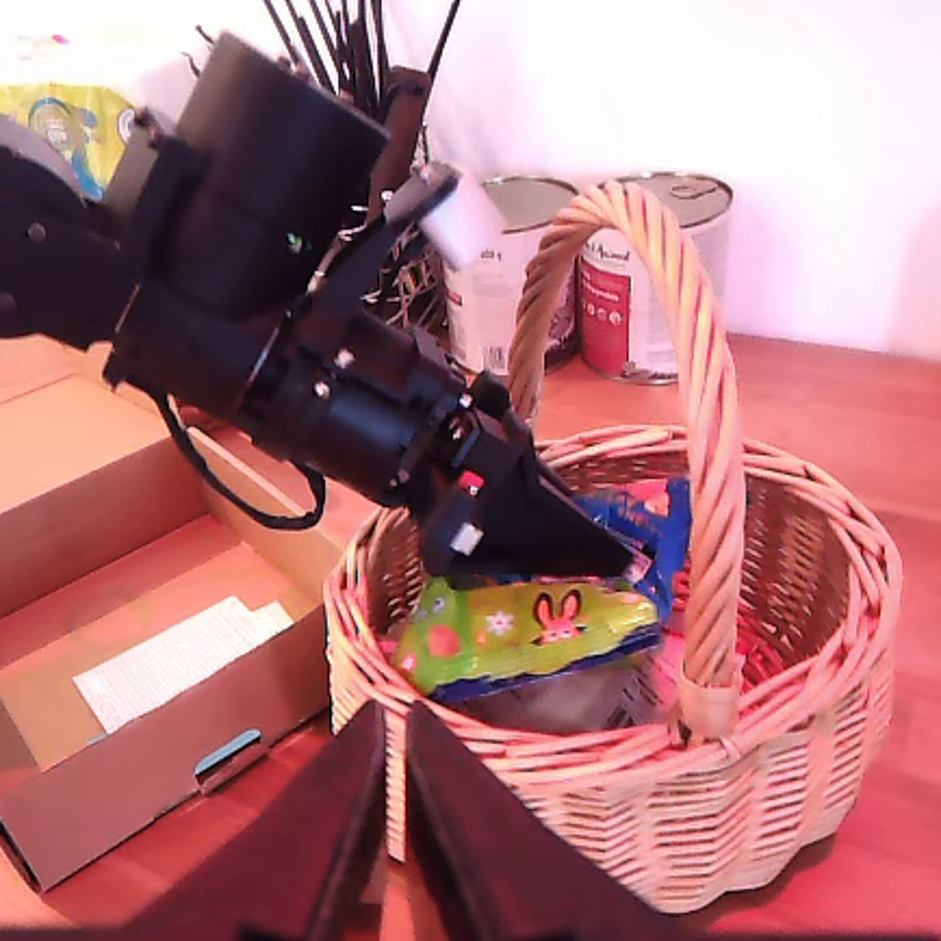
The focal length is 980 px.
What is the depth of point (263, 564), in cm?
58.8
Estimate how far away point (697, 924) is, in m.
0.375
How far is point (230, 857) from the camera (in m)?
0.089
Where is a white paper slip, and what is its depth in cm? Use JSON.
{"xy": [181, 660], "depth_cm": 53.0}
